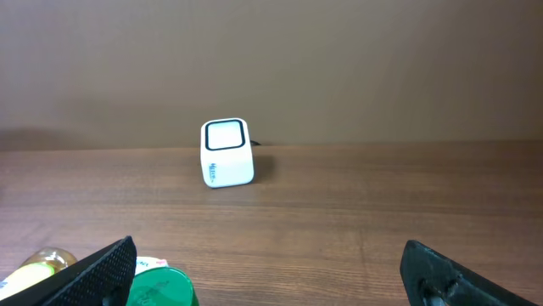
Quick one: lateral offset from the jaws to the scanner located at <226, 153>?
Left by 0.076 meters.
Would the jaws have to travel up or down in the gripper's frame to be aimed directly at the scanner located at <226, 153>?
Down.
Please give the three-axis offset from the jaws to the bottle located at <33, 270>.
Left by 0.251 meters, down by 0.164 meters, forward by 0.138 meters.
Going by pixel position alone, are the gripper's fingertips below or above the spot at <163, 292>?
Above.
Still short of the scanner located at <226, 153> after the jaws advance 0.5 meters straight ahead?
Nope.
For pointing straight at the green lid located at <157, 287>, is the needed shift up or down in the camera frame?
Down.
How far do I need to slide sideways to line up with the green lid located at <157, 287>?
Left by 0.081 meters.
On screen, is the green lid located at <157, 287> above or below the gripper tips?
Below.
